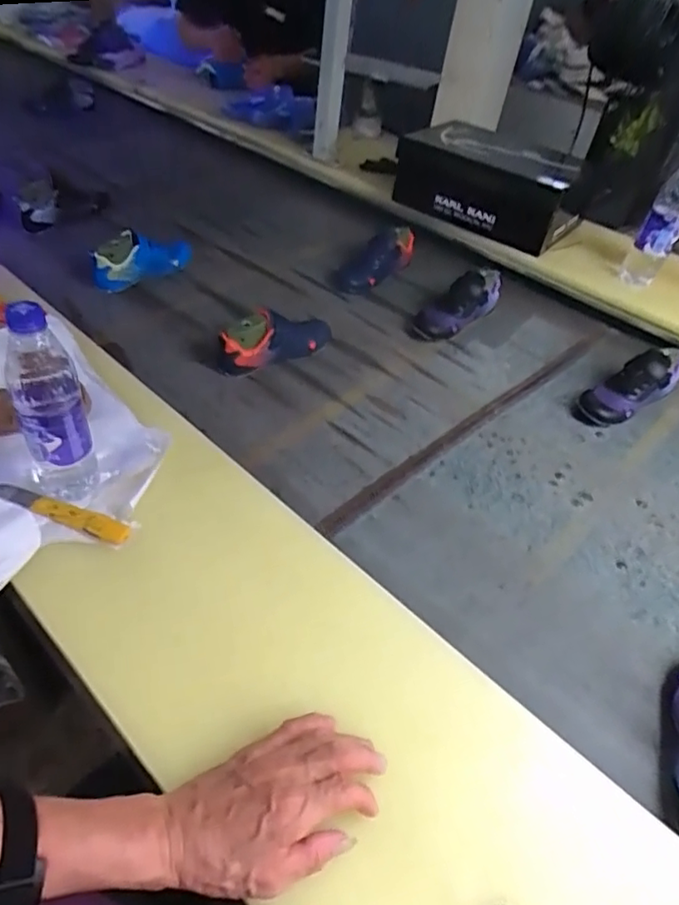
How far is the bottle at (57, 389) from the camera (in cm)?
55.5
